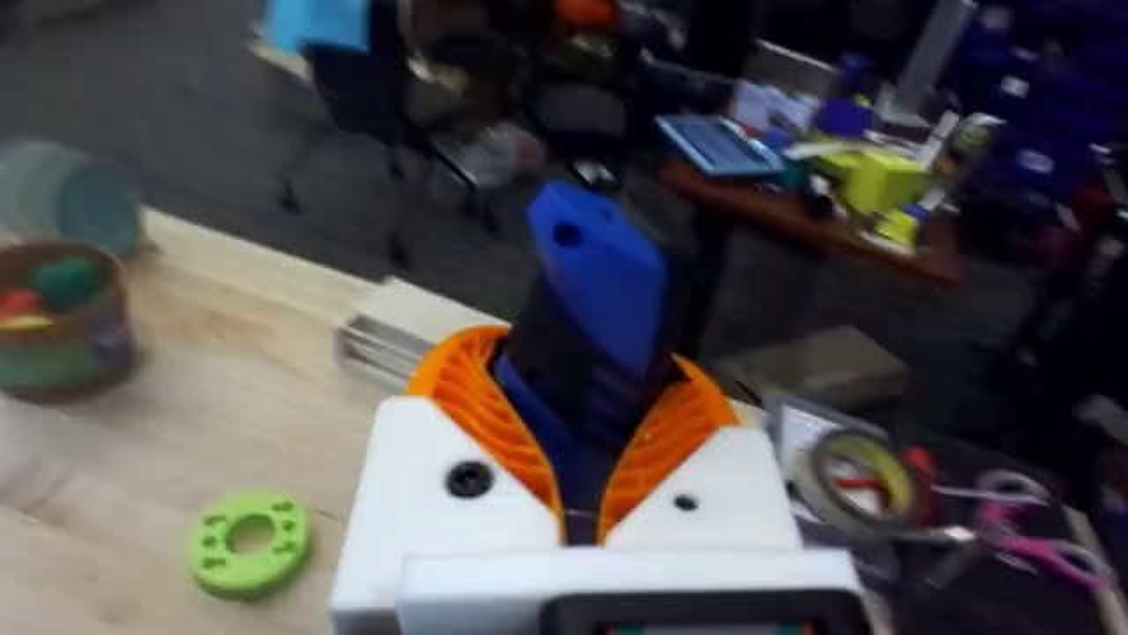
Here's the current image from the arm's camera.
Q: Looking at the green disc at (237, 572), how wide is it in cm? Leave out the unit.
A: 8.7
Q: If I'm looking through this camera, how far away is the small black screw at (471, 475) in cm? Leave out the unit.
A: 14.6
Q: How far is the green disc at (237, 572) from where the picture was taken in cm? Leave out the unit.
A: 48.9
